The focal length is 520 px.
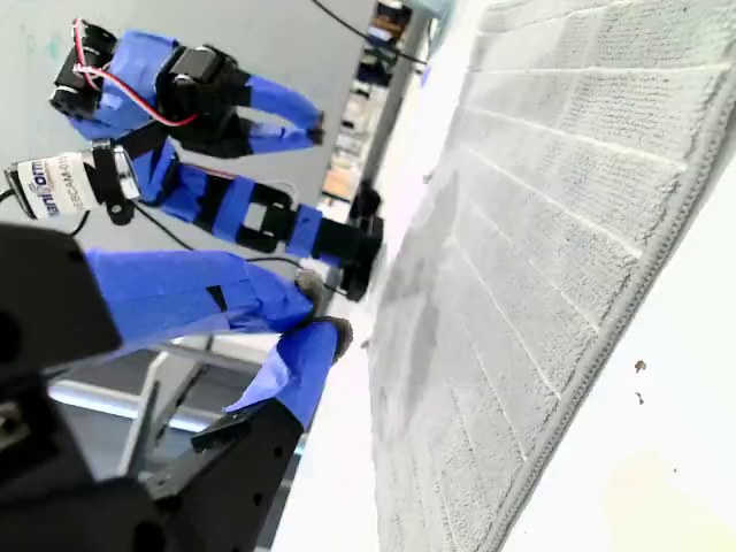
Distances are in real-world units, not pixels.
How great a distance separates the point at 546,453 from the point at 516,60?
21.5 centimetres

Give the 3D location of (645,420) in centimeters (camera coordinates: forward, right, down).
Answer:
(12.7, 6.6, 3.5)

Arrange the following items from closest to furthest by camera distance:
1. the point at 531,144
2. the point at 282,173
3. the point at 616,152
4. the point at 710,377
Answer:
the point at 710,377
the point at 616,152
the point at 531,144
the point at 282,173

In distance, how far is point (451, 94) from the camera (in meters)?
0.427

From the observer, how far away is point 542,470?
0.161m

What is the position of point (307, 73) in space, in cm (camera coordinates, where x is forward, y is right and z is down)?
(108.5, -13.5, -42.3)

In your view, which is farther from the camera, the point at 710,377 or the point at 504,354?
the point at 504,354

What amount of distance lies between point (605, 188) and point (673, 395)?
0.073 meters

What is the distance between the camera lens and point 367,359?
1.532 feet

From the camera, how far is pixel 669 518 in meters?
0.112

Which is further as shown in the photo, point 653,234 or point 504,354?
point 504,354

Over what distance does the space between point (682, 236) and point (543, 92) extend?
12.9 centimetres

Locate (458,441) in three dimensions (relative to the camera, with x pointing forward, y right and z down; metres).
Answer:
(0.224, 0.037, 0.071)

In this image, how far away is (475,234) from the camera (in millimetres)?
278

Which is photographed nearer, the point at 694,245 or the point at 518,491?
the point at 694,245

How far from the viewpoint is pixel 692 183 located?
12.9 centimetres

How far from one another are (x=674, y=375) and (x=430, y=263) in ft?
0.757

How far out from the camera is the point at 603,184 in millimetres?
170

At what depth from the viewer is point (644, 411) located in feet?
0.421

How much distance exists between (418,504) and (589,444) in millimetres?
125

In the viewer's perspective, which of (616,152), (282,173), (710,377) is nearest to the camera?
(710,377)

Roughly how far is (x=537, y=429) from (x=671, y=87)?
109 mm

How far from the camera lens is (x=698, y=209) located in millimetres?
129
